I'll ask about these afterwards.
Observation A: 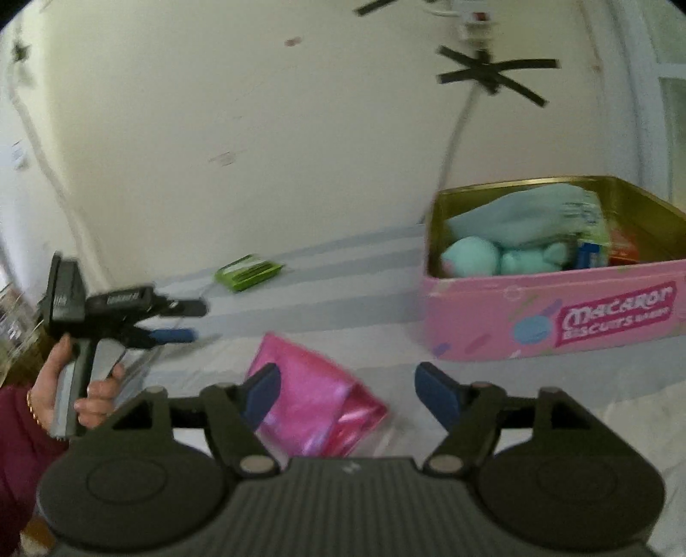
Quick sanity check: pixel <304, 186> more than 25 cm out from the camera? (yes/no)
yes
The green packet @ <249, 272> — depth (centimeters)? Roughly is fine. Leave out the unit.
49
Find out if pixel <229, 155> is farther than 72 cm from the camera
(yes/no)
no
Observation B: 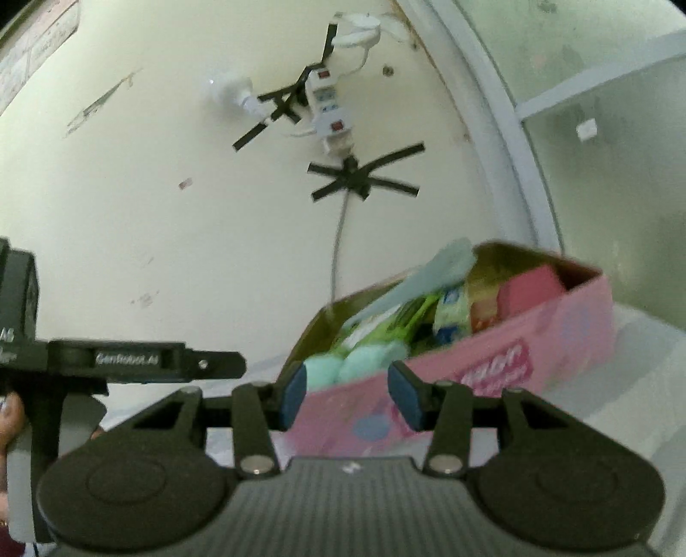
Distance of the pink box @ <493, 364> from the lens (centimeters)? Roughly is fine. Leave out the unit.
21
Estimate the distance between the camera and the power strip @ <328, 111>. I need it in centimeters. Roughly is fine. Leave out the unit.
51
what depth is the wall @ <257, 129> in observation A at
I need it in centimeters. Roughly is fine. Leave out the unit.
51
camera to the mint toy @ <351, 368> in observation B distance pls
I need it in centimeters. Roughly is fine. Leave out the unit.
26
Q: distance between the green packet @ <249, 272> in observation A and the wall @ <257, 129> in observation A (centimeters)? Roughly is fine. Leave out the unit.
27
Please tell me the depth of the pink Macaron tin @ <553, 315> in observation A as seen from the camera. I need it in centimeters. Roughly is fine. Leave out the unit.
19
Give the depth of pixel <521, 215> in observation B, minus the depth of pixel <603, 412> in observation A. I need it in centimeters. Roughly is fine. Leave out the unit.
44
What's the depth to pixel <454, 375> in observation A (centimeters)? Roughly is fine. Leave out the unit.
22
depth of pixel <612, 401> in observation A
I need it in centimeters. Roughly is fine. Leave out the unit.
15
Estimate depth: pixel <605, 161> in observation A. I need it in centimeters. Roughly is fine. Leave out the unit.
44
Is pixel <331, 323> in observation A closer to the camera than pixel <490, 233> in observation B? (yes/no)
yes
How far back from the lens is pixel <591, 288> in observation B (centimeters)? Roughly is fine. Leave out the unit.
19
